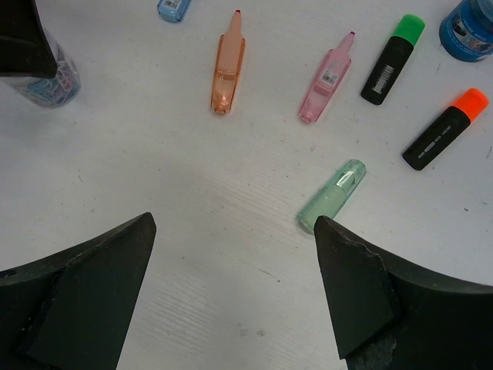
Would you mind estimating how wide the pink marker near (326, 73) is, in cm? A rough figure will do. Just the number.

3

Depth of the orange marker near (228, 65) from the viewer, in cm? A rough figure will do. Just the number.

30

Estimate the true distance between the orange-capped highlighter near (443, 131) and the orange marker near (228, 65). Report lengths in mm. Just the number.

224

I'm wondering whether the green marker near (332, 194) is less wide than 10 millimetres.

no

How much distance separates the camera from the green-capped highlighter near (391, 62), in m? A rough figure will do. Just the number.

0.31

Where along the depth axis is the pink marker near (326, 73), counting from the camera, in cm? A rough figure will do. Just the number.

30

